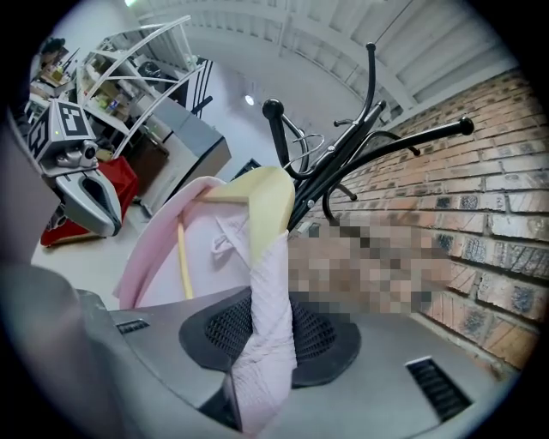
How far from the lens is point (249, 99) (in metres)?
5.886

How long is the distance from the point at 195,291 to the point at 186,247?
0.056m

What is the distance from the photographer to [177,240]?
156 millimetres

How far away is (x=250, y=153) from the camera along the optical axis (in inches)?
257.51

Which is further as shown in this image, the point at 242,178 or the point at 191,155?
the point at 191,155

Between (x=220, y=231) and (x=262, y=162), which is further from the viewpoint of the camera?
(x=262, y=162)

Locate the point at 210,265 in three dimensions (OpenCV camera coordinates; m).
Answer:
(-0.068, 0.055, 0.133)

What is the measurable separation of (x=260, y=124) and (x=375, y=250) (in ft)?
26.131

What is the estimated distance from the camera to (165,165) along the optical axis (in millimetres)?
1875

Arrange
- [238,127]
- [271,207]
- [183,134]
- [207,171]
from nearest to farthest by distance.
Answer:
1. [271,207]
2. [183,134]
3. [207,171]
4. [238,127]

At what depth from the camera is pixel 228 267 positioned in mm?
124

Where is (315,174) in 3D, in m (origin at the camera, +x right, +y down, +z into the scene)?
(0.065, -0.063, 0.185)

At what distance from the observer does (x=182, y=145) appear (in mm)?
1900

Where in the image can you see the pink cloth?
[268, 317]

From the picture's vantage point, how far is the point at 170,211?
15.3 cm

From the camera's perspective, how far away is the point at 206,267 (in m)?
0.134

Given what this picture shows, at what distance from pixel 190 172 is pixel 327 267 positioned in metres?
2.439

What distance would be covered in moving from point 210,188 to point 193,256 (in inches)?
3.53
